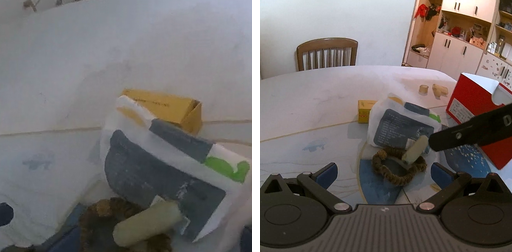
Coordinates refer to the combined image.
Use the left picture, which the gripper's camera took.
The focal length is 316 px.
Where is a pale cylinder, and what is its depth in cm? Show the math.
Position in the image: (146, 228)
Opposite edges: (139, 212), (153, 236)
Size in pixels = sqrt((153 - 139)**2 + (236 - 212)**2) = 28 px
Real size ~ 1.9 cm
Distance from the camera = focal length * real size / size in pixels = 316 * 1.9 / 28 = 21.4 cm
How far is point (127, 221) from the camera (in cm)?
21.3
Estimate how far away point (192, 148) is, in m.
0.21
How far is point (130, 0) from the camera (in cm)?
46.3
